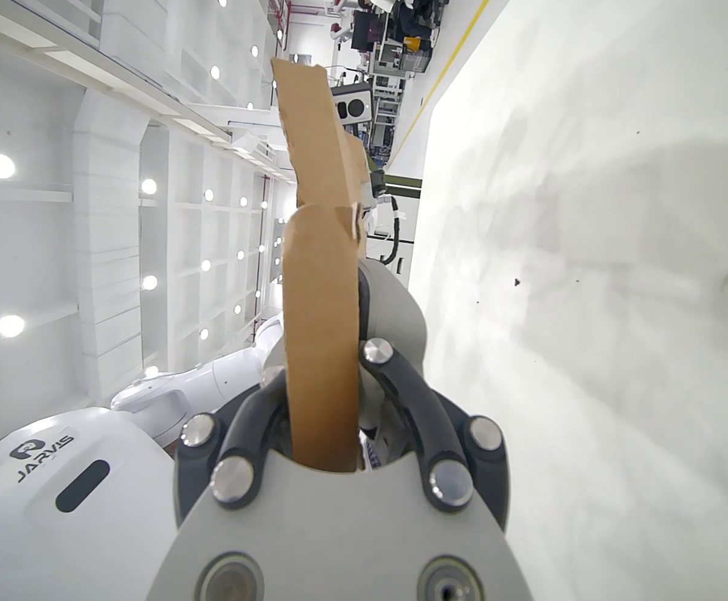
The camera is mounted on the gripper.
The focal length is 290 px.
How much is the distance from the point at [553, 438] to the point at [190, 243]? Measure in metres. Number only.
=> 6.021
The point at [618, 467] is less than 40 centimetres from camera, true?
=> Yes.
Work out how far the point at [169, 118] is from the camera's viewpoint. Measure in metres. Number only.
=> 3.971
